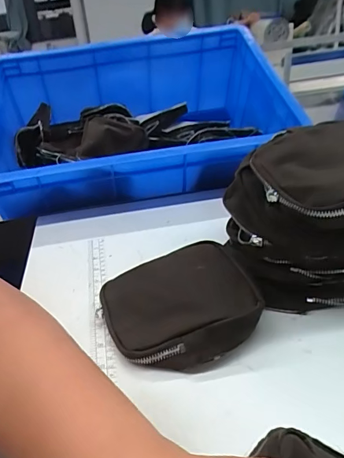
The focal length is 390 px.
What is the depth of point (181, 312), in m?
0.340
